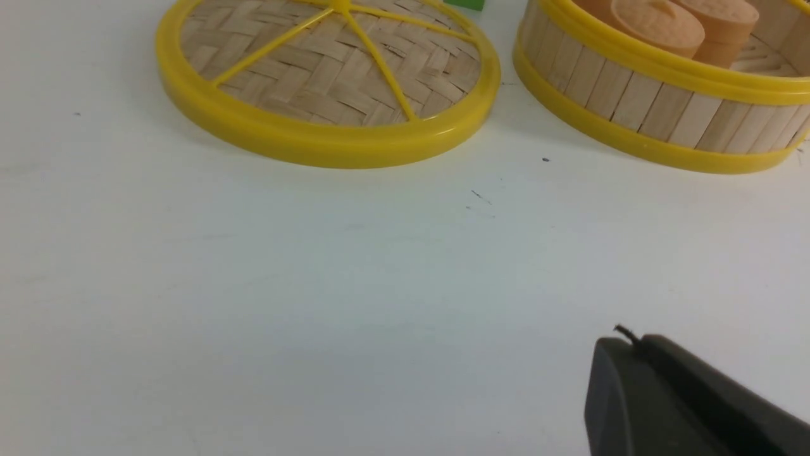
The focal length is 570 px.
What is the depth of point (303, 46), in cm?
33.6
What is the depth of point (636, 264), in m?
0.295
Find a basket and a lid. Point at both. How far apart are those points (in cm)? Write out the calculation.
Basket: at (632, 95), depth ≈ 34.8 cm
Lid: at (329, 76), depth ≈ 32.6 cm
Gap across the image ≈ 18.1 cm
Depth gap = 34.8 − 32.6 = 2.2 cm
Total distance = √(gap across the image² + depth gap²) = √(18.1² + 2.2²) = 18.2 cm
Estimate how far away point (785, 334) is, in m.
0.277
